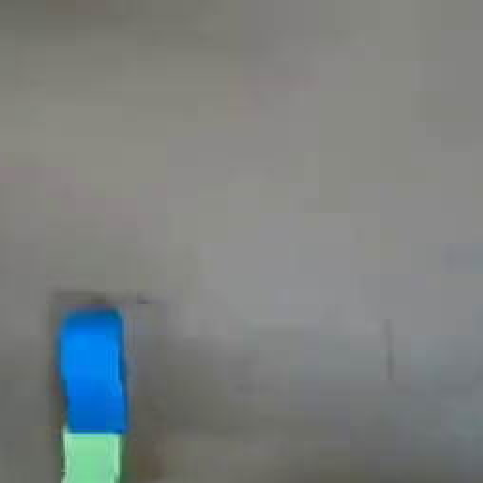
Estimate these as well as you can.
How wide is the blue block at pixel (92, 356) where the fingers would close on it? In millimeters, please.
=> 22mm
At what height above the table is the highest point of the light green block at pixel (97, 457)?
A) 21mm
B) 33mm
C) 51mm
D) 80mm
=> A
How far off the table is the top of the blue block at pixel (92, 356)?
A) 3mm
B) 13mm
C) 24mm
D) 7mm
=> C
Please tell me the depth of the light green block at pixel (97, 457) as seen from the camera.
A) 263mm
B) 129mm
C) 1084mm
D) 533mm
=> A
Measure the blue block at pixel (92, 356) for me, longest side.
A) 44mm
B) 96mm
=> A
